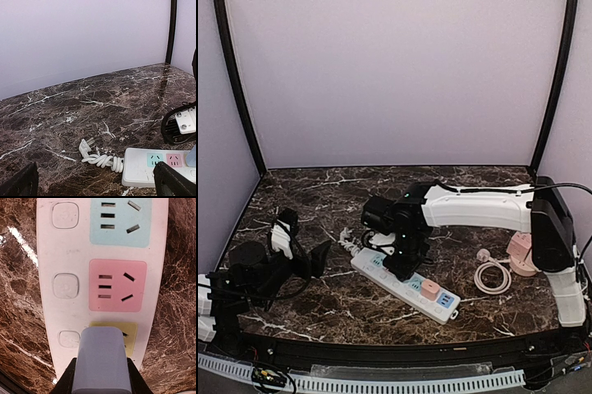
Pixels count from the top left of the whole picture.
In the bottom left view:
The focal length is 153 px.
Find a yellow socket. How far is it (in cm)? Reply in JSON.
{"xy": [129, 333], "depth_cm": 10.3}
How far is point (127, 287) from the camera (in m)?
0.089
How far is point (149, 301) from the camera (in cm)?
9.2
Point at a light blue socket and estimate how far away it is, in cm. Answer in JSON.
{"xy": [120, 217], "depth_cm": 7.4}
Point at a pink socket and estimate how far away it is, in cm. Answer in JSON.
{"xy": [117, 285], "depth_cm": 8.9}
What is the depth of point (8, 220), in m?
0.102
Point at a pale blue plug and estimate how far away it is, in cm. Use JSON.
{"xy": [102, 358], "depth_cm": 6.9}
